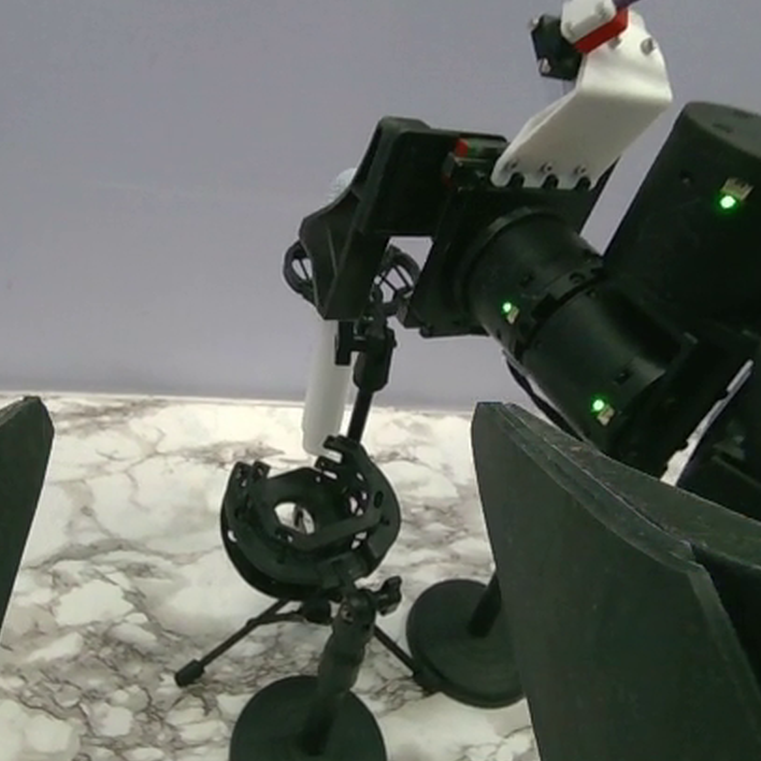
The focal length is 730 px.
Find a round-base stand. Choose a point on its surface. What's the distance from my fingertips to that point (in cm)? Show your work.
Where the fingertips would meet: at (265, 423), depth: about 14.9 cm
Round-base stand: at (468, 666), depth: about 56.8 cm
Ahead = object depth - fingertip depth = 56.8 - 14.9 = 41.9 cm
Right of the fingertips: about 14.0 cm
Down from the fingertips: about 24.3 cm
Distance = sqrt(ahead^2 + right^2 + down^2) = sqrt(41.9^2 + 14.0^2 + 24.3^2) = 50.4 cm
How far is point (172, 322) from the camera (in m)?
0.753
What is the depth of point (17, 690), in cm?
51.5
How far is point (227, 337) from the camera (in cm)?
77.1
